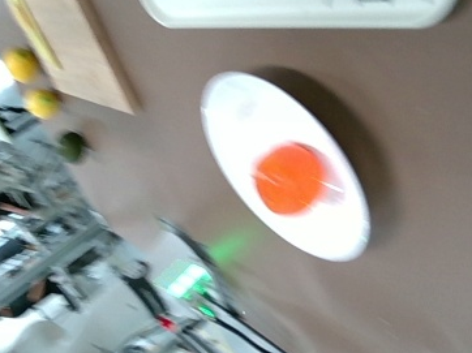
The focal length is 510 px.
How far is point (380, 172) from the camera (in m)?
0.448
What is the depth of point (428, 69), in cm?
34.5
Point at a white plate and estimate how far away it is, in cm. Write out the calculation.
Pixel: (250, 116)
Edge pixels: (210, 81), (362, 252)
Size in pixels = √((362 − 210)² + (252 − 81)²) = 229 px
True size ≈ 22.6 cm
Depth = focal length × true size ÷ size in pixels = 510 × 22.6 ÷ 229 = 50.3 cm
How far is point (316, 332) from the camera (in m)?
0.796
